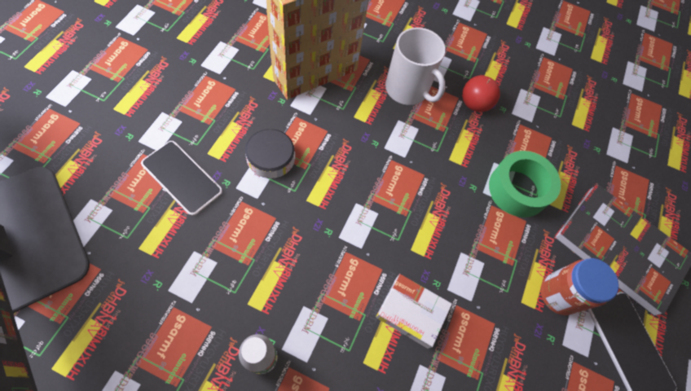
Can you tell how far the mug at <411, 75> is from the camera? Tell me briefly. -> 78.7 cm or so.
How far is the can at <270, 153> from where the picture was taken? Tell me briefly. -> 75.0 cm.
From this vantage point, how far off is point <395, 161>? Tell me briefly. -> 80.6 cm from the camera.
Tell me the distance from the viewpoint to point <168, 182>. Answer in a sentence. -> It's roughly 73.9 cm from the lens.
